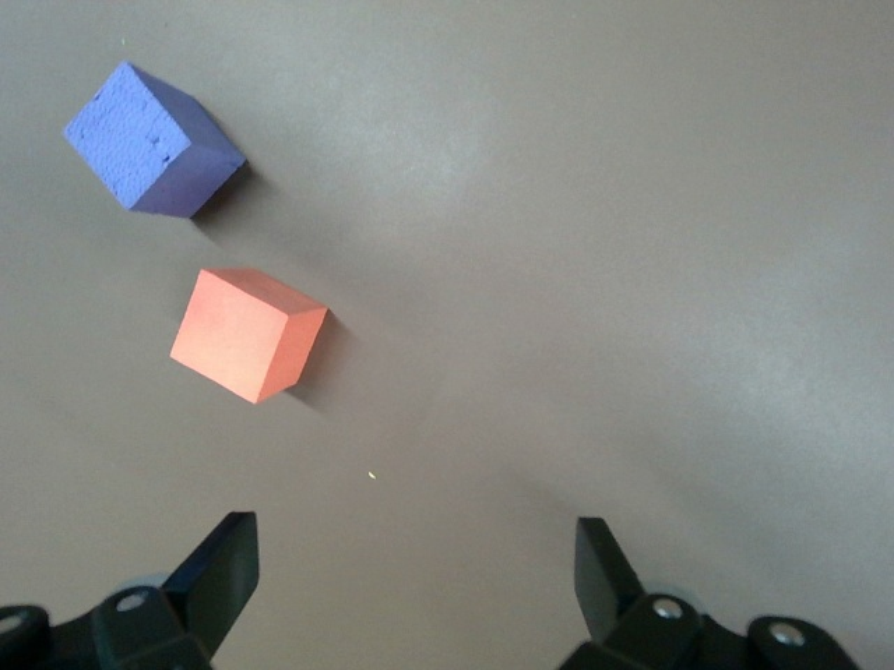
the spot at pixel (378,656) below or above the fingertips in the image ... below
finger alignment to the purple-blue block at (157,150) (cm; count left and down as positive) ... [16, -16]
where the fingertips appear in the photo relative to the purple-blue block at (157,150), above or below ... below
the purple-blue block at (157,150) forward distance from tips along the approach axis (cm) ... 16
